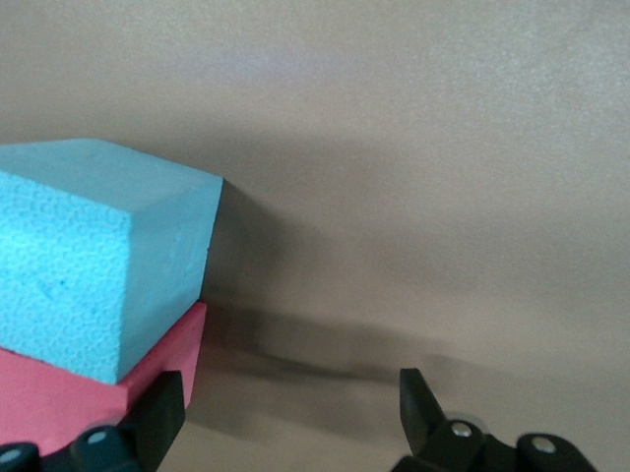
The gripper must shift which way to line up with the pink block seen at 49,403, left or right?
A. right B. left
B. left
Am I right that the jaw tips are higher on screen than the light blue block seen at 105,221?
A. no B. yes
A. no
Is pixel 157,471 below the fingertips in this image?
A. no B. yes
B. yes
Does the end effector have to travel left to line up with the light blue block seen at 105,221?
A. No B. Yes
B. Yes
